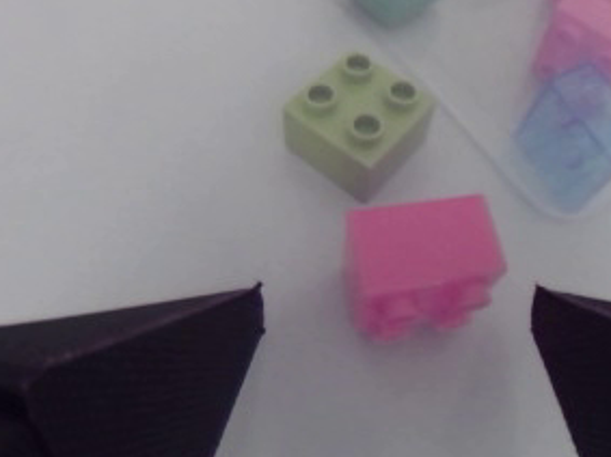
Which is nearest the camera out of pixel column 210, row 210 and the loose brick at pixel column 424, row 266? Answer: loose brick at pixel column 424, row 266
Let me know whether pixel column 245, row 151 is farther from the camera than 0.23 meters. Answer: No.
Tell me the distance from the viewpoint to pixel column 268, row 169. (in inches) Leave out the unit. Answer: 5.8
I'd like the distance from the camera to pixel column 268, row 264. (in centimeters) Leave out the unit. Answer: 13.3
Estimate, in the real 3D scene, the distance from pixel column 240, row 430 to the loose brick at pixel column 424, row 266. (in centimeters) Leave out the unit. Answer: 6.1
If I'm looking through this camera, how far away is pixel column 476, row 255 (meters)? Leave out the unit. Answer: 0.099
